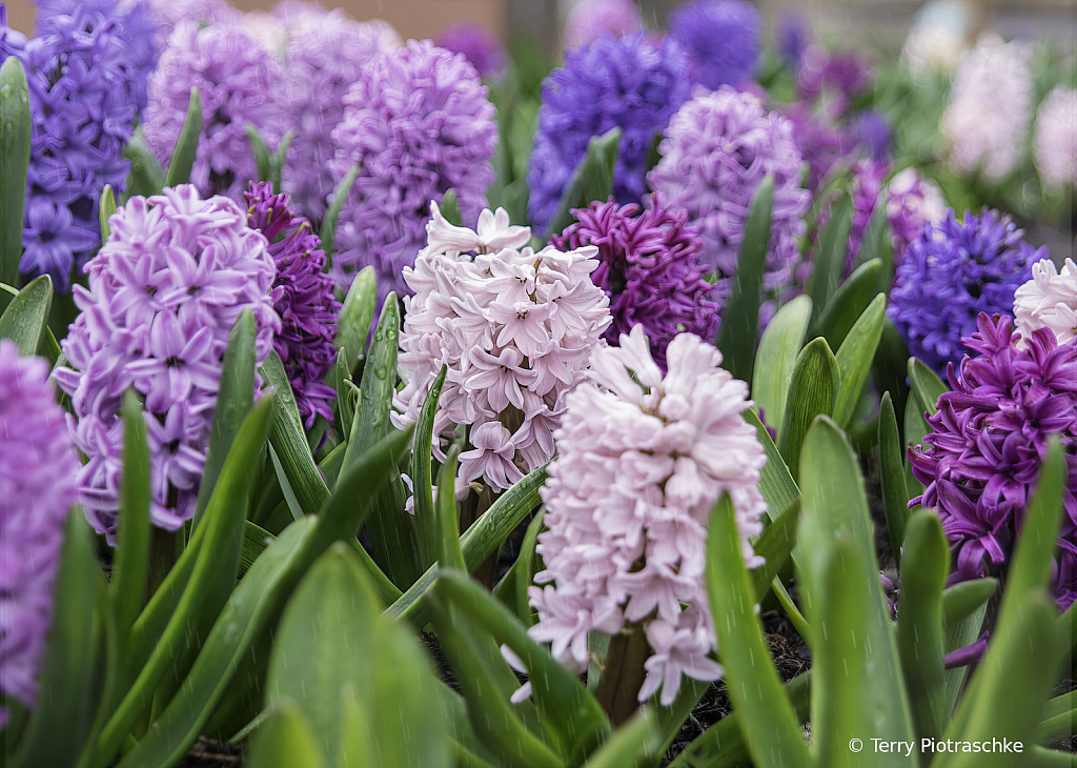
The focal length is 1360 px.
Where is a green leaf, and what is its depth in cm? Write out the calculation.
Position in the image: (836, 601)
Opposite edges: (819, 417), (868, 760)
Apparent size = √((868 - 819)² + (760 - 417)²) = 346 px
Actual size ≈ 12.0 cm
Depth = focal length · actual size / apparent size = 1360 · 12.0 / 346 = 47.2 cm
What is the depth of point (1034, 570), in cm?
46.8
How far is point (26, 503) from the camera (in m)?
0.414
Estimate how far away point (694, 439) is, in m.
0.459
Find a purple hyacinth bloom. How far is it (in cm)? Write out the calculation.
Position in the image: (162, 343)
Opposite edges: (109, 540), (197, 190)
Apparent size = √((197 - 109)² + (540 - 190)²) = 361 px
Actual size ≈ 12.9 cm
Depth = focal length · actual size / apparent size = 1360 · 12.9 / 361 = 48.6 cm
